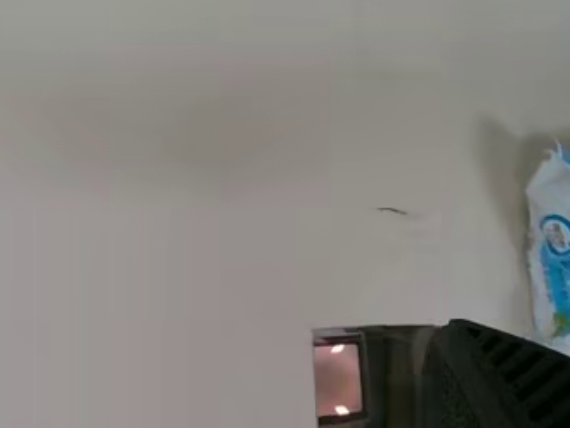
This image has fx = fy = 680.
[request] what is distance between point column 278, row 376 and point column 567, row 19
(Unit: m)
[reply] 0.276
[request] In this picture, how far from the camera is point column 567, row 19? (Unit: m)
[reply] 0.422
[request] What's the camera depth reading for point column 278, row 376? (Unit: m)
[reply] 0.302
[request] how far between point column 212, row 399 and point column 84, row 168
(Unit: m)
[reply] 0.113
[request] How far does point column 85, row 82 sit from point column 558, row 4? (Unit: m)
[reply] 0.284
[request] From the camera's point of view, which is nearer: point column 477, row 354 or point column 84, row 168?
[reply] point column 477, row 354
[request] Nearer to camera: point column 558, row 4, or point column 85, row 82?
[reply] point column 85, row 82
